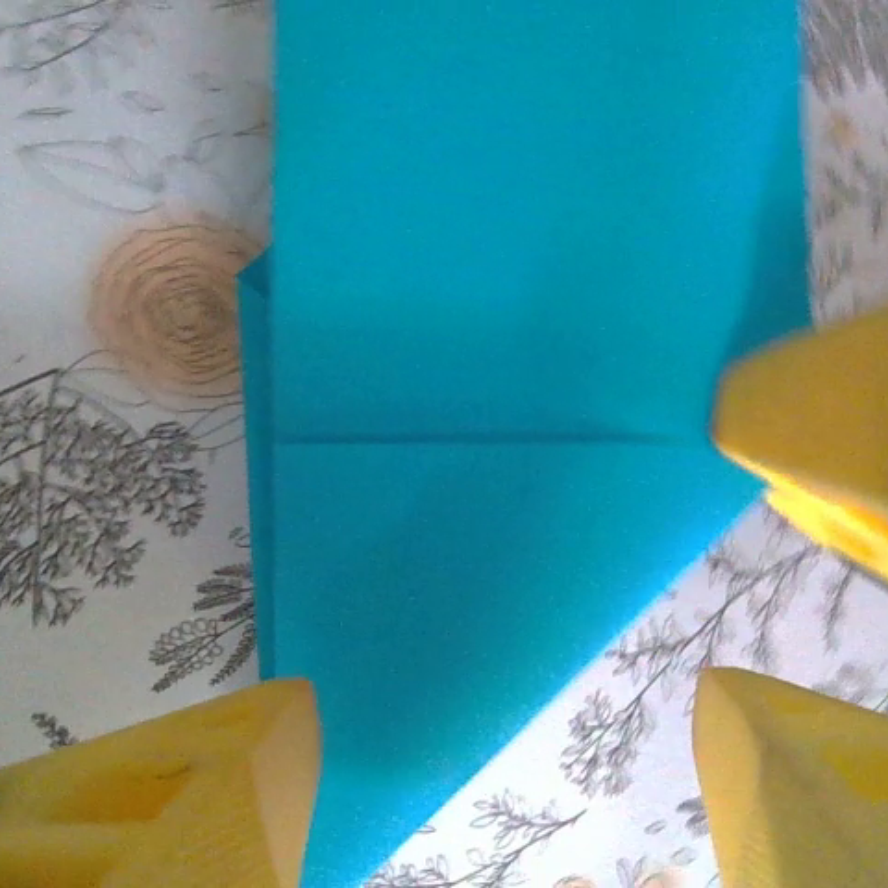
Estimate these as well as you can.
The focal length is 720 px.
- EE-frame delta to the teal paper seen at (537, 208): Right: 0.6 centimeters, up: 5.4 centimeters, forward: 6.6 centimeters.
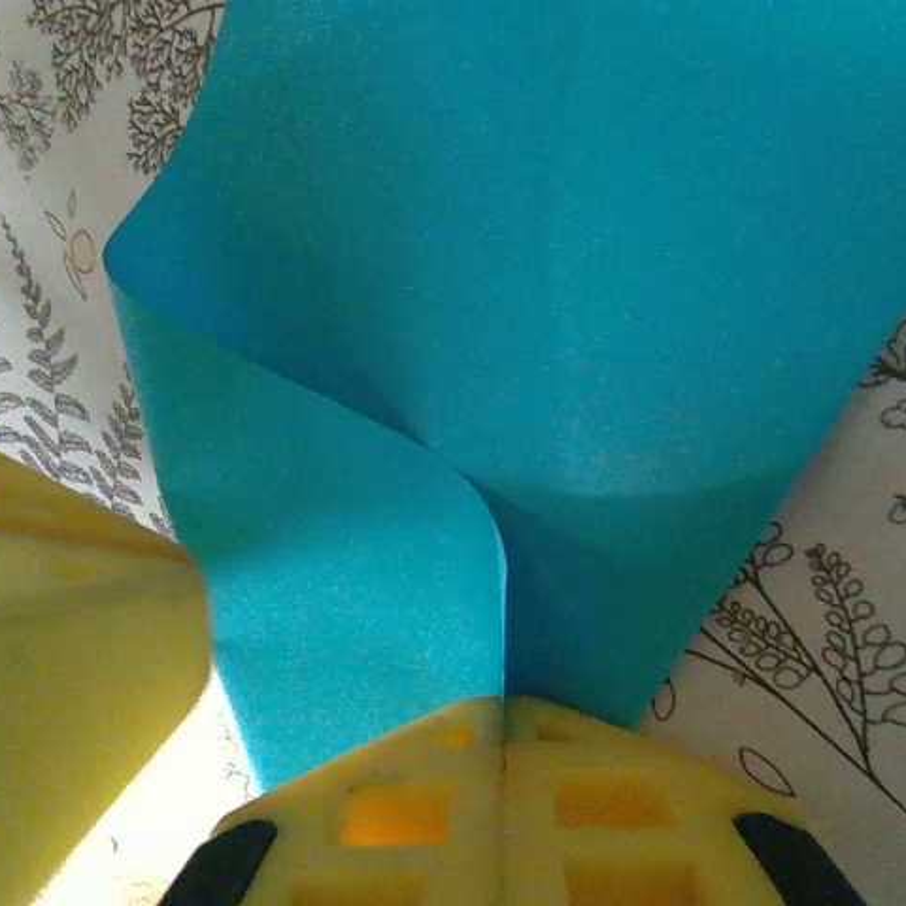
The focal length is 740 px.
- EE-frame delta to the teal paper sheet seen at (584, 255): Right: 0.8 centimeters, up: 5.8 centimeters, forward: 0.9 centimeters.
